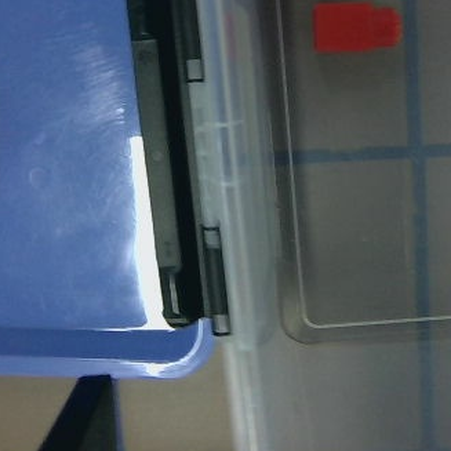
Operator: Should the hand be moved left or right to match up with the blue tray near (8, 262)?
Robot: Should be left.
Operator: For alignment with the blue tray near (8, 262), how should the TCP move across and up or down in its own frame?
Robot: Go 20 centimetres to the left and 6 centimetres down.
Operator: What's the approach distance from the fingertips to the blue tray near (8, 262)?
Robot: Roughly 31 centimetres.
